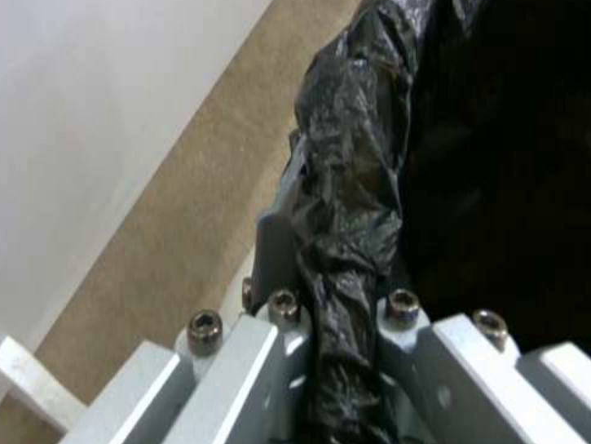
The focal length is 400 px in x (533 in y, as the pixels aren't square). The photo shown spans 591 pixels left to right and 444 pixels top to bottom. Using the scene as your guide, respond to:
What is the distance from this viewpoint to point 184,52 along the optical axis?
20.79 inches

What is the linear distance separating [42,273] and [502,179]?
1.395ft

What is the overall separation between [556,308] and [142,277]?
486 millimetres

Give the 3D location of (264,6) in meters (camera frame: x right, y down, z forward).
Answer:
(-0.066, -0.343, 0.834)

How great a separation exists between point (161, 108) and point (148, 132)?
3.1 centimetres

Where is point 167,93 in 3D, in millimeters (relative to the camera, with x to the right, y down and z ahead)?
(-173, -130, 528)

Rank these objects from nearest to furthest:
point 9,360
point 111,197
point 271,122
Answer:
point 9,360, point 111,197, point 271,122

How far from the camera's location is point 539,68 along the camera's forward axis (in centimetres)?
18.7

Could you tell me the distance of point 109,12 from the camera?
32.9 cm

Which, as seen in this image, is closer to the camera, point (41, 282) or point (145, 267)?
point (41, 282)

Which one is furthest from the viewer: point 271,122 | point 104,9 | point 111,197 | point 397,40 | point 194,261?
point 271,122

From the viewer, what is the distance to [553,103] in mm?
194

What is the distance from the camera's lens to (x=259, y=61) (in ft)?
2.579

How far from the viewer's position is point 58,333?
19.31 inches

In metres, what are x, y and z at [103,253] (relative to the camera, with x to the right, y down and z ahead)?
(-0.267, 0.033, 0.543)

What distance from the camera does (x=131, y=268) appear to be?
0.550 metres

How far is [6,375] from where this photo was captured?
1.232ft

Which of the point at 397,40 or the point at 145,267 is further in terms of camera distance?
the point at 145,267

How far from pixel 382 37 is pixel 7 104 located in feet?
0.866

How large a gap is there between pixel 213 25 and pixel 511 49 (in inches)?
19.61

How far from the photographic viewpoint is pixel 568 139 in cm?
19.7

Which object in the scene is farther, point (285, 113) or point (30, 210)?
point (285, 113)

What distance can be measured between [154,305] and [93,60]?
0.282 meters
